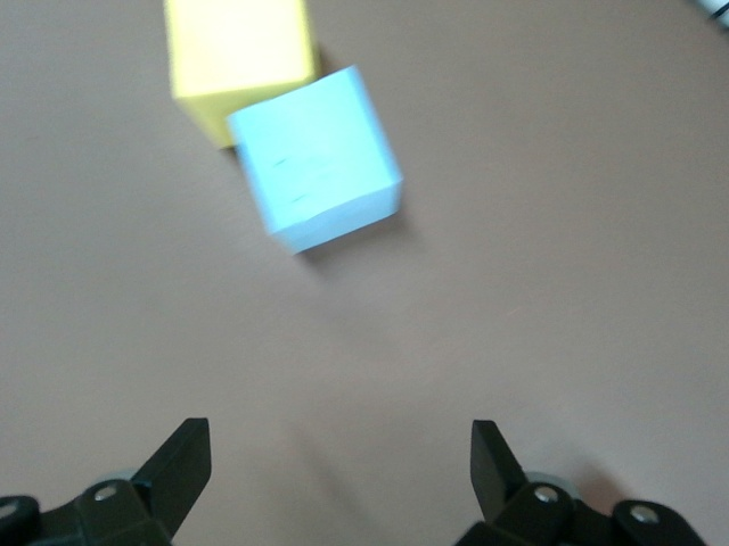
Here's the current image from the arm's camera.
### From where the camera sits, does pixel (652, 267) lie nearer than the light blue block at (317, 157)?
No.

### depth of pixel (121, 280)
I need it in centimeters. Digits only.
25.5

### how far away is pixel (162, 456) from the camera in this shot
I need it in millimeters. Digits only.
111

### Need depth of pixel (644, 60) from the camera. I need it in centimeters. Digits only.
26.0

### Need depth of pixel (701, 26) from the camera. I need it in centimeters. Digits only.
26.2

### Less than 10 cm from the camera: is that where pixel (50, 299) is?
No.

